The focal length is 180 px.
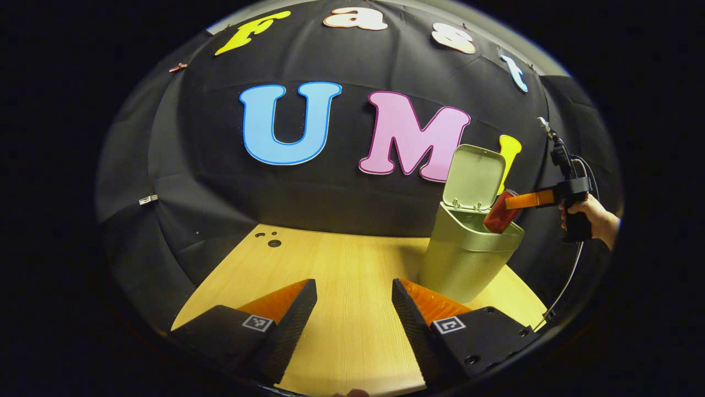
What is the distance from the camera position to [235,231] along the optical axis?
24.85 inches

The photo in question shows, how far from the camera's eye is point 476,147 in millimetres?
365

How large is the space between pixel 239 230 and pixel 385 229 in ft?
2.01

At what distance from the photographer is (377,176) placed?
0.55 meters

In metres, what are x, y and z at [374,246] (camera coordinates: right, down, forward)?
(0.075, 0.177, 0.632)

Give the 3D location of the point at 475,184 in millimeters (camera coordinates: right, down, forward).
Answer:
(349, -62, 419)

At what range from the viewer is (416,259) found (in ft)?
1.85

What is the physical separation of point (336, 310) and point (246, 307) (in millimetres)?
339

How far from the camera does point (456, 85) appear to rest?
0.38 metres

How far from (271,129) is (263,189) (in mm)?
242

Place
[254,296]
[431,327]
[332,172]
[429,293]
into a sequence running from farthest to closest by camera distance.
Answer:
[332,172] → [254,296] → [429,293] → [431,327]

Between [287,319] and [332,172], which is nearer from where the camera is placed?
[287,319]

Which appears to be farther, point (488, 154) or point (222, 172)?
point (222, 172)

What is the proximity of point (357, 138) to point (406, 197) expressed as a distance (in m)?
0.28

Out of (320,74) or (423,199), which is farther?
(423,199)

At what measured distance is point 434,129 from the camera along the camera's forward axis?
1.533ft

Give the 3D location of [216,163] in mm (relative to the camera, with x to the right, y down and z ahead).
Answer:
(-511, -170, 486)

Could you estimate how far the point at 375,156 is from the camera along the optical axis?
512mm

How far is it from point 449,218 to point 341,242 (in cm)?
40.6

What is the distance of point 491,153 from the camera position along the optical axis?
1.206 ft

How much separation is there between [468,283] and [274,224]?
702 mm

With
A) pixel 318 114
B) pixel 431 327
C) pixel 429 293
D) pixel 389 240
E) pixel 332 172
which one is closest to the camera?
pixel 431 327

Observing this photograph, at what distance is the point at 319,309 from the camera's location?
1.125ft
